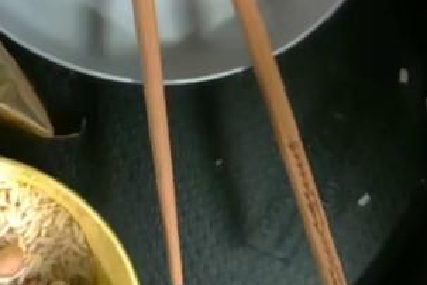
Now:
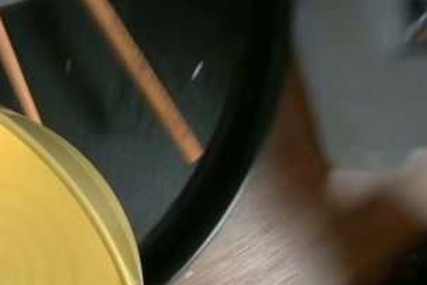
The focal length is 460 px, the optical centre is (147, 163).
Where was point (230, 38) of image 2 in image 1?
[414, 171]
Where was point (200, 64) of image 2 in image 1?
[368, 195]
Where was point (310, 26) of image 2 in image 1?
out of view
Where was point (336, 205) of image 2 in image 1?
out of view
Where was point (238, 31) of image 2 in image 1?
out of view
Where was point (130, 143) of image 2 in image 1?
[262, 265]
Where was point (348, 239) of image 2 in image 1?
out of view
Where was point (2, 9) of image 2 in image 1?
[164, 85]
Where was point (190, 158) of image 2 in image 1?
out of view
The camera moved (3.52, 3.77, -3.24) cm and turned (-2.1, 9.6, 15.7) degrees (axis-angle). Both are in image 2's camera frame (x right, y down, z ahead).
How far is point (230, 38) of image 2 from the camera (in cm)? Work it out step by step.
Same point in image 1: (414, 171)
Lens distortion: small
Corrected for the turn = (414, 171) rotated by (2.1, -9.6, -15.7) degrees = (311, 97)
Disparity in x = 311 - 230 = 81 px
Pixels from centre = 311 - 147 = 164 px
Depth = (focal length * move right - pixels from centre * move ahead) / disparity = (460 * 3.52 - 164 * (-3.24)) / 81 = (1619.2 - (-531.36)) / 81 = 2150.56 / 81 = 26.6 cm
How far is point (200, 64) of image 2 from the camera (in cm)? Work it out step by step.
Same point in image 1: (368, 195)
Lens distortion: small
Corrected for the turn = (368, 195) rotated by (2.1, -9.6, -15.7) degrees = (278, 130)
Disparity in x = 278 - 200 = 78 px
Pixels from centre = 278 - 147 = 131 px
Depth = (focal length * move right - pixels from centre * move ahead) / disparity = (460 * 3.52 - 131 * (-3.24)) / 78 = (1619.2 - (-424.44)) / 78 = 2043.64 / 78 = 26.2 cm
